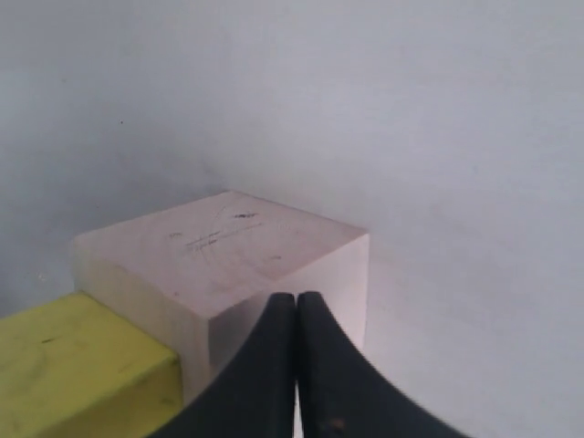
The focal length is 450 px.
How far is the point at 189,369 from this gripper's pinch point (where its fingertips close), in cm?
3.3

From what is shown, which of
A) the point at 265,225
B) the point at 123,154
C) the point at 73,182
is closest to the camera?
the point at 265,225

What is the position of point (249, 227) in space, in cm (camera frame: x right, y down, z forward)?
(-1.6, 1.0, 17.3)

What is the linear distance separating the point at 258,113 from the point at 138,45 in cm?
9.6

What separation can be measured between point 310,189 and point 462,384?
9.1 centimetres

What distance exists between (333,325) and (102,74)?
0.795 ft

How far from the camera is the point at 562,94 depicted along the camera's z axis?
0.396 feet

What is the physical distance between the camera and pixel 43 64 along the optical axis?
12.95 inches

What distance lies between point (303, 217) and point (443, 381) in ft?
0.263

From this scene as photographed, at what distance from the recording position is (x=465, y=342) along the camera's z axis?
156mm

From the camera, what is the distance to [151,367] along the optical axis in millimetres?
123

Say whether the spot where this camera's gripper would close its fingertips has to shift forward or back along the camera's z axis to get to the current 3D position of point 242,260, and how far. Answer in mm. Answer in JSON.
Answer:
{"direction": "forward", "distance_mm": 27}

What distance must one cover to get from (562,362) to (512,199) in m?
0.051

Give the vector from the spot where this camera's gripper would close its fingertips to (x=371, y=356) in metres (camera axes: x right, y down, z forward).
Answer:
(0.032, 0.030, 0.065)

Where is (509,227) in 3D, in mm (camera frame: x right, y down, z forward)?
(66, 8, 137)

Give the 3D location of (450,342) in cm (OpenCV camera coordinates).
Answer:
(5.6, 5.0, 16.0)

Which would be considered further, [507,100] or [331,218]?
[331,218]

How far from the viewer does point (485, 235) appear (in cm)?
14.3

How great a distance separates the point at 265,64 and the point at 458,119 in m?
0.084

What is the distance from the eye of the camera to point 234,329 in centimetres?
12.5

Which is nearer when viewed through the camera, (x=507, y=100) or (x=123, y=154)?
(x=507, y=100)

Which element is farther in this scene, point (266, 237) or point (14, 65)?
point (14, 65)

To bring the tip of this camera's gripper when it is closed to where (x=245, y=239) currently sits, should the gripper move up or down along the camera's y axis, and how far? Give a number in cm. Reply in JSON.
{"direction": "up", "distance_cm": 2.0}

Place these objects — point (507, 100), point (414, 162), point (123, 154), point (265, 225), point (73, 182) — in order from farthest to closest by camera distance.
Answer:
point (73, 182)
point (123, 154)
point (265, 225)
point (414, 162)
point (507, 100)

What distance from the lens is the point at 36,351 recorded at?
0.130 m

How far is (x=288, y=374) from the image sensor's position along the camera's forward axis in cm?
8.6

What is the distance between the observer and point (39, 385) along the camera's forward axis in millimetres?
116
